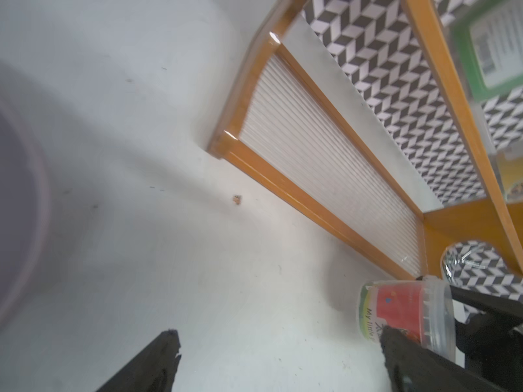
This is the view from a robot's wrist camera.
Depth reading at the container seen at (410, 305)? 7.1 inches.
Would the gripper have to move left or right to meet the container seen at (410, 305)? Right.
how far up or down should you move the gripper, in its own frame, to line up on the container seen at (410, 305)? Down 2.3 inches.
